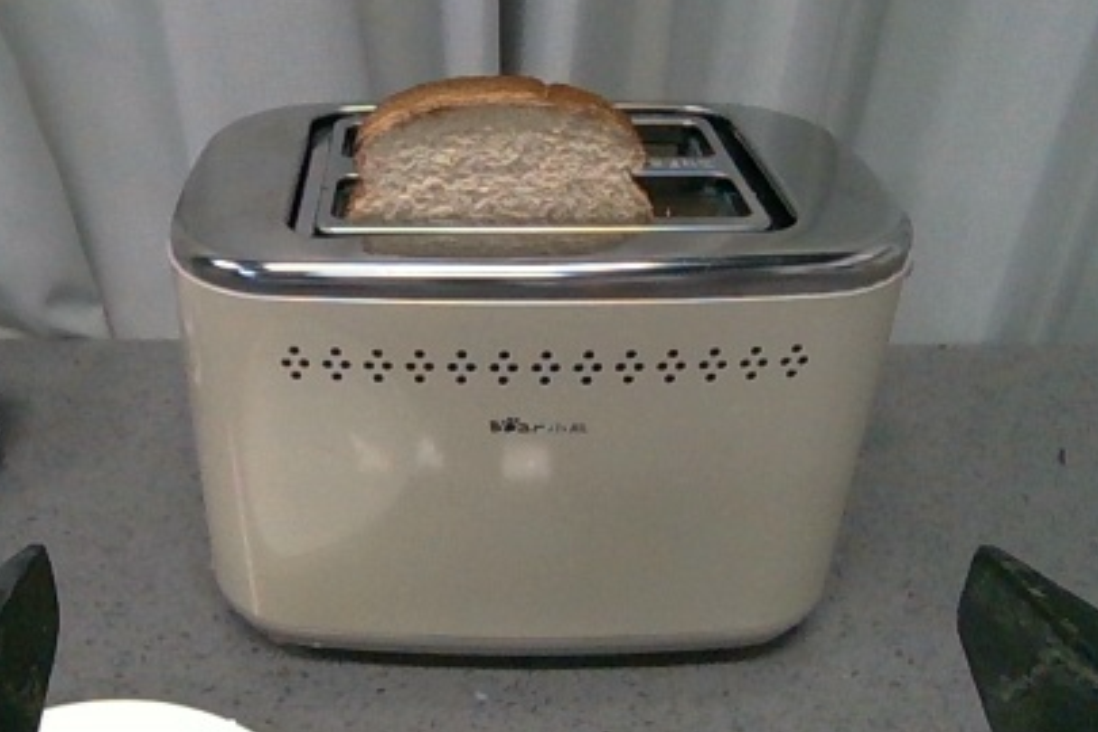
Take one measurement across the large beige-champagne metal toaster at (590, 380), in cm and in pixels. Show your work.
Physical size ≈ 23.7 cm
Edge pixels: (188, 380), (879, 380)
Size in the image = 879 - 188 = 691 px
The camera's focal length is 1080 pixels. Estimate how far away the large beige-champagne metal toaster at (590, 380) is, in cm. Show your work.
Distance = focal length · physical size / size in the image = 1080 · 23.7 / 691 = 37.0 cm
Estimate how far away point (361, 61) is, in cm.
55.6
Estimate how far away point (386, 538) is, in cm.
39.1
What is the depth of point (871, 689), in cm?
41.7
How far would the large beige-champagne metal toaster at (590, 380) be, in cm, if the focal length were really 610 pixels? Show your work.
Distance = focal length · physical size / size in the image = 610 · 23.7 / 691 = 20.9 cm
